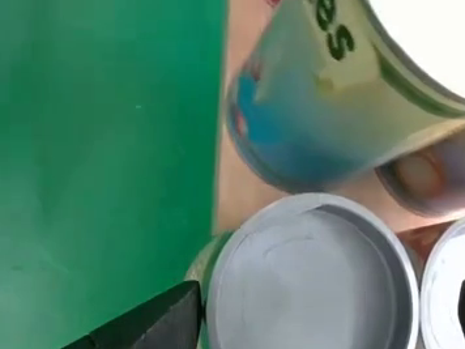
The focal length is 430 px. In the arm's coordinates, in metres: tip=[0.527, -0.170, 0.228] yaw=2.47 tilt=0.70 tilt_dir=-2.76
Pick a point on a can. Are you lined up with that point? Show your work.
Can: pixel (350, 92)
Going straight down, the gripper lands at: (336, 308)
Offset right in the picture ~ -0.007 m (measured in the arm's xy plane; from this camera angle, the point appears right of the landing spot)
Offset up in the picture ~ 0.048 m
Picture right, in the arm's axes = (cos(yaw), sin(yaw)) = (cos(2.47), sin(2.47)) = (-0.783, 0.622)
Picture up, in the arm's axes = (-sin(yaw), cos(yaw)) = (-0.622, -0.783)
Move = offset right * picture right + offset up * picture up = -0.007 * (-0.783, 0.622) + 0.048 * (-0.622, -0.783) = (-0.024, -0.042) m
Goal = tip + move = (0.527, -0.170) + (-0.024, -0.042) = (0.503, -0.212) m
Length of the move = sqrt((-0.024)**2 + (-0.042)**2) = 0.048 m
Lined up (within 0.02 m)? 0.048 >= 0.02, so no
